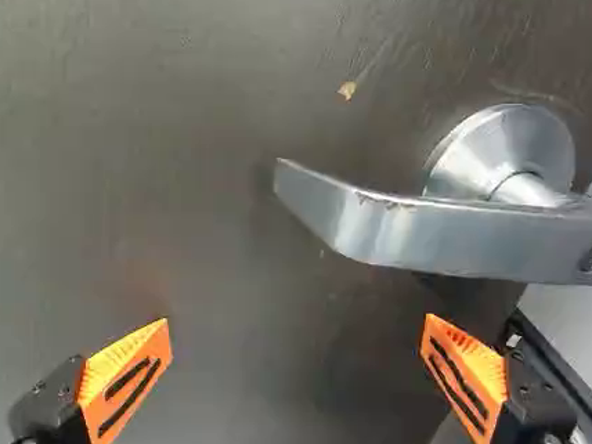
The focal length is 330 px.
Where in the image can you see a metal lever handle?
[459,238]

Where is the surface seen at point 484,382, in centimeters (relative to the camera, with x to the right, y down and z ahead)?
(7.3, 6.2, 12.2)

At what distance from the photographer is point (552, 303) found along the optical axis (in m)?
0.597

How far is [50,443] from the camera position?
0.096 metres

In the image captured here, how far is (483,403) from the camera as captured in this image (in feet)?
0.395

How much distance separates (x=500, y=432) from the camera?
0.363 feet

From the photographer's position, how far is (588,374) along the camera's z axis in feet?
1.612

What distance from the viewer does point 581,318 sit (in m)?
0.530

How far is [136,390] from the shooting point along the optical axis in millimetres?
142

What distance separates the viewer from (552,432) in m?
0.104

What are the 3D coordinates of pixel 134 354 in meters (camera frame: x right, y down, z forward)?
(-0.071, 0.059, 0.140)
